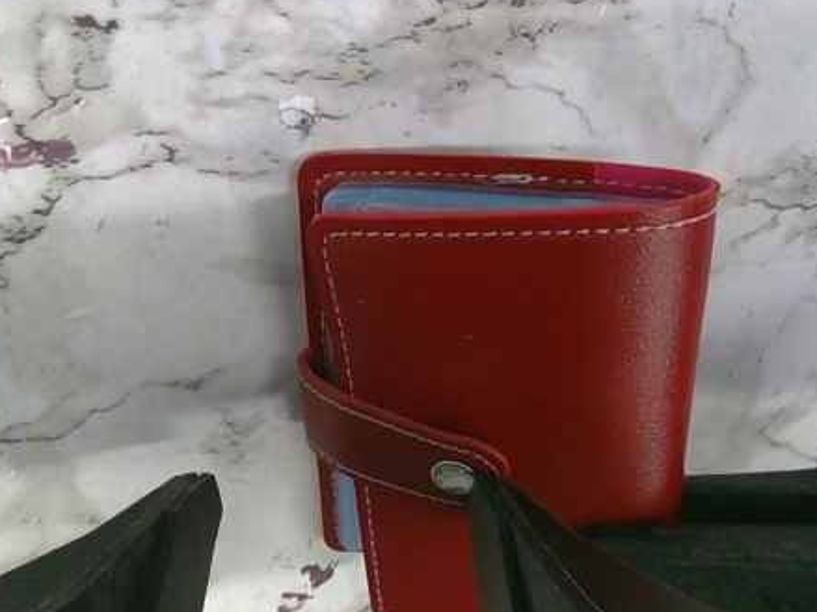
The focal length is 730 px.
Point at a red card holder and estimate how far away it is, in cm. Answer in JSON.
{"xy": [520, 346], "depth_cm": 13.1}
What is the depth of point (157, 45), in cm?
12.8
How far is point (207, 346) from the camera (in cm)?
15.9
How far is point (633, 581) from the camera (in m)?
0.09
